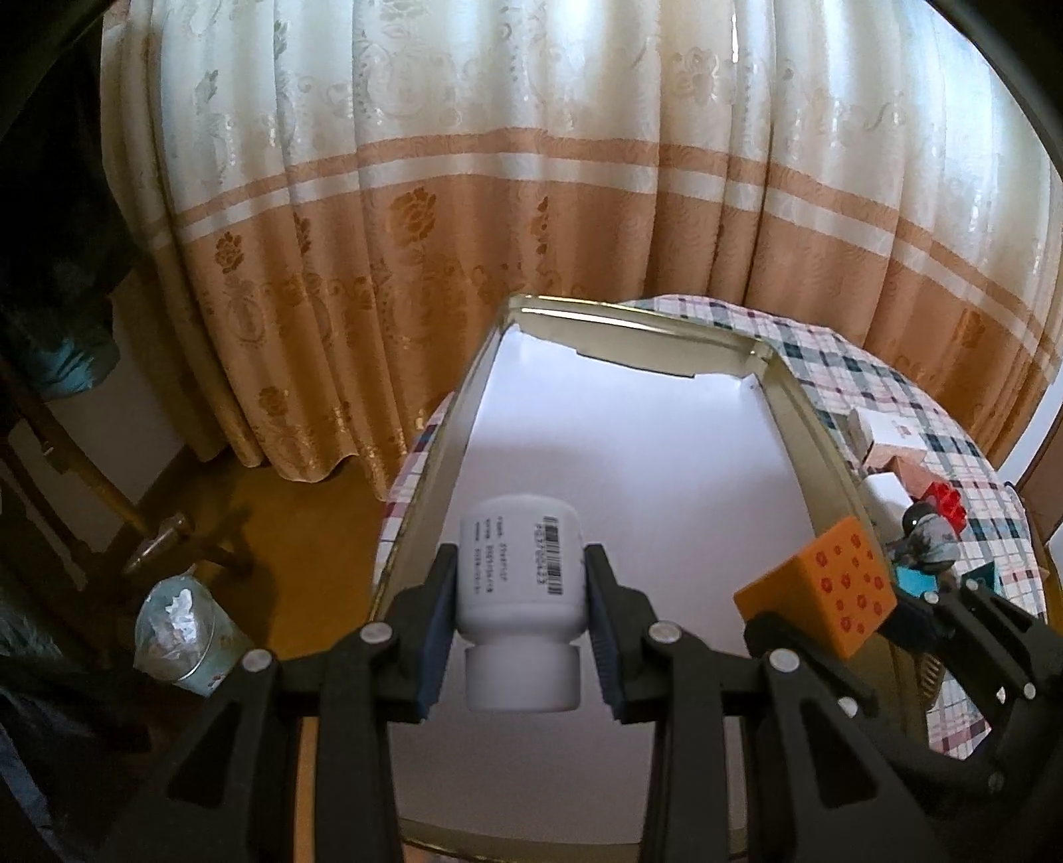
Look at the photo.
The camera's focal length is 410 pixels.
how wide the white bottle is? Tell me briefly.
Probably around 3.2 cm.
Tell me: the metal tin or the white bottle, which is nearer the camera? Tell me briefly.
The white bottle, I think.
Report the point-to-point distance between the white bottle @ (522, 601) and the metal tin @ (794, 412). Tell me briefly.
Around 21.8 cm.
